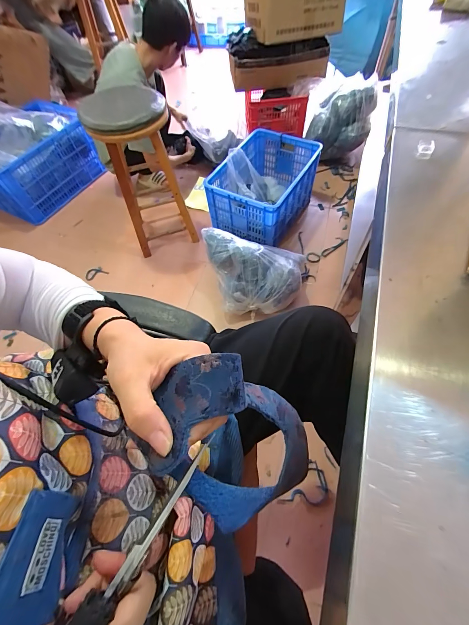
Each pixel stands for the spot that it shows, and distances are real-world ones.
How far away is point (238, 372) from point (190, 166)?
6.339ft

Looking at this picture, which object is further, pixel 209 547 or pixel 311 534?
pixel 311 534

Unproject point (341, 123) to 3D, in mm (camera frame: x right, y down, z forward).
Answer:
(587, -1036, 1558)

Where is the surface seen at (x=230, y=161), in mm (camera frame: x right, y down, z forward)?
(-18, -704, 1319)

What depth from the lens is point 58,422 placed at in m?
0.271

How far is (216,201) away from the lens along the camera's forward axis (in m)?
1.296

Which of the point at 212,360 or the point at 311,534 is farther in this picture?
the point at 311,534

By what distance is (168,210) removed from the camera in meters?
1.531

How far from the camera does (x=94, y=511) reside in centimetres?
27.8

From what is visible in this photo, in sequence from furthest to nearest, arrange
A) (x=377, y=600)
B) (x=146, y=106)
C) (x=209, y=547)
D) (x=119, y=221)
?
1. (x=119, y=221)
2. (x=146, y=106)
3. (x=209, y=547)
4. (x=377, y=600)

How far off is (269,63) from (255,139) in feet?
1.594

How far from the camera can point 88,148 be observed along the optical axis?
5.617ft

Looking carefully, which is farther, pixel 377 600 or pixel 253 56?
pixel 253 56

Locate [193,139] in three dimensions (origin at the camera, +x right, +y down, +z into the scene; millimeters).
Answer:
(-239, -1019, 1671)

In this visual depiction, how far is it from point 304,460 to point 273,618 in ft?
1.174

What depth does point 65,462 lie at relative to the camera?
255mm

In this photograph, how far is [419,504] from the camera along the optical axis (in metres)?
0.179

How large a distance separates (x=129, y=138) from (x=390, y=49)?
1935mm

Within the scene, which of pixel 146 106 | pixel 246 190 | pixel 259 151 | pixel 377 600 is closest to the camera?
pixel 377 600

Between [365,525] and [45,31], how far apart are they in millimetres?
2846

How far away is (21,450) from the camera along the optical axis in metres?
0.201

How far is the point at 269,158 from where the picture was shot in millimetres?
1532

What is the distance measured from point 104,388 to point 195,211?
1356 mm
